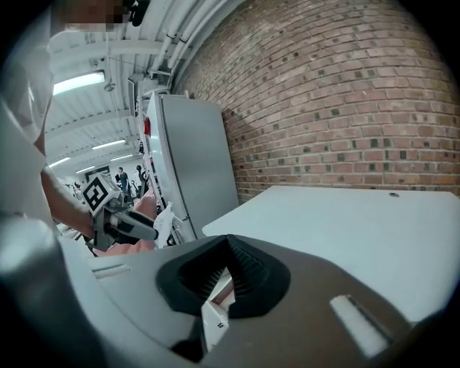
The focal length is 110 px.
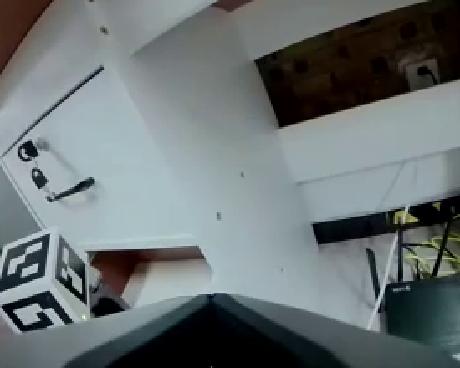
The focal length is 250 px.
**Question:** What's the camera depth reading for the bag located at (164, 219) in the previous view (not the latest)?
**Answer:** 20.6 centimetres

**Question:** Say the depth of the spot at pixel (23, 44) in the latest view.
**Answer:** 19.8 centimetres

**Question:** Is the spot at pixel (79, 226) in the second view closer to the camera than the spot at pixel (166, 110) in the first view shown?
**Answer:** yes

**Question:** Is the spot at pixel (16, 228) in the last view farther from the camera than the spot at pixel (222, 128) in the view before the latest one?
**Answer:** no

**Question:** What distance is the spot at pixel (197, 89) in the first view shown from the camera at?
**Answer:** 109.2 centimetres

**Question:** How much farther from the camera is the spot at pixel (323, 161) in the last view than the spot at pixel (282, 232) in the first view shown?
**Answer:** 28.9 centimetres

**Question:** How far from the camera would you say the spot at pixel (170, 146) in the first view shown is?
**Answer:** 60.0 centimetres

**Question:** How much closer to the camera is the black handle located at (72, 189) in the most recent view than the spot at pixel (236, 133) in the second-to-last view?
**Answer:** 63.4 centimetres

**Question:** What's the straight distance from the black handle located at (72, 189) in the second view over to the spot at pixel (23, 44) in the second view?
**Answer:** 17.0 centimetres

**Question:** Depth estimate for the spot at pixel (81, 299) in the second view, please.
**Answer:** 18.6 centimetres

